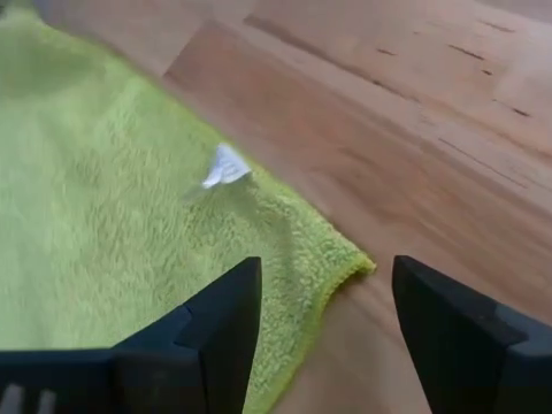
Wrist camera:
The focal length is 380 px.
Distance of the towel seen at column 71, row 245 from the lens? Answer in a sentence.
The towel has a depth from the camera of 18.3 centimetres.
In the picture from the camera on the wrist, what's the up/down difference between the white tag seen at column 229, row 168 and the gripper's direction line? Answer in a sentence.
In the wrist view, the vertical jog that puts the tool tip in line with the white tag seen at column 229, row 168 is 1.5 centimetres up.
What lateral offset do the fingertips have to make up to be aligned with the white tag seen at column 229, row 168? Answer in a sentence.
To line the gripper up with the white tag seen at column 229, row 168, it needs to move 3.8 centimetres left.
Relative to my gripper, is the towel on the left or the right? Answer in a sentence.
Horizontally, the towel is offset from the gripper to the left.
Approach-axis distance from fingertips to the white tag seen at column 229, row 168, please. Answer in a sentence.
The axial distance from the jaws to the white tag seen at column 229, row 168 is 6.1 centimetres.
